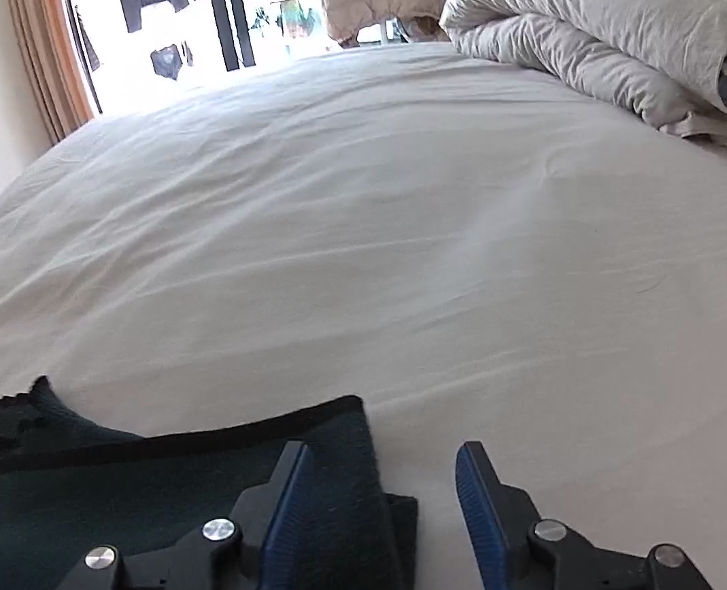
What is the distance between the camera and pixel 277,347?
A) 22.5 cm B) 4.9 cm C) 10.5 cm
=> A
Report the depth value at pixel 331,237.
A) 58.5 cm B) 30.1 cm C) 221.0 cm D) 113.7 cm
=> B
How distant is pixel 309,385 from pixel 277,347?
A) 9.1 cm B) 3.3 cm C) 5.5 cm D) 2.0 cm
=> B
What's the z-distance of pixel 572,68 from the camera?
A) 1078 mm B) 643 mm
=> B
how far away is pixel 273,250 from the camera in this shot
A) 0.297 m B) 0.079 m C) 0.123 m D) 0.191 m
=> A
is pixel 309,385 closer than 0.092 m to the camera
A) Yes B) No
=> B
